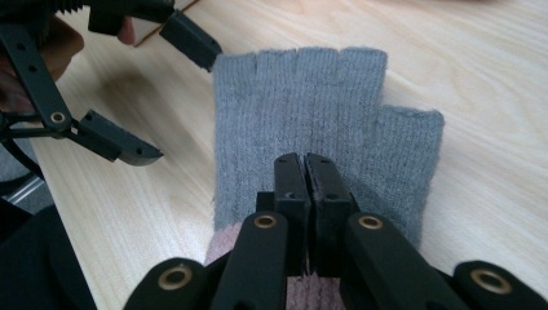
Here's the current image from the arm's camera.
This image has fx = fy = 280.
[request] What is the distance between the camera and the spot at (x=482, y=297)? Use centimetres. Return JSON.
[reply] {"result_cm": 4.9}
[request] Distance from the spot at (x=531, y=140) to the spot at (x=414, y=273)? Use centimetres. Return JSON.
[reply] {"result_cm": 15.0}
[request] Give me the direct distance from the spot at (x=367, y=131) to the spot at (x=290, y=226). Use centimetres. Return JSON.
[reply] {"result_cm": 5.7}
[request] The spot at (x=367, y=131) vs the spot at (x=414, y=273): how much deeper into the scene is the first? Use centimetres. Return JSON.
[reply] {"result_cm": 5.9}
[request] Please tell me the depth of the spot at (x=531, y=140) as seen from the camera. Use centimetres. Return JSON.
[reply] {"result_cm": 14.7}
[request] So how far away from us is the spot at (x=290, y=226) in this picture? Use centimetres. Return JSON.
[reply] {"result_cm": 7.3}
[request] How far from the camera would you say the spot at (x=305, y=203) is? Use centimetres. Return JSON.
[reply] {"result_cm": 7.2}
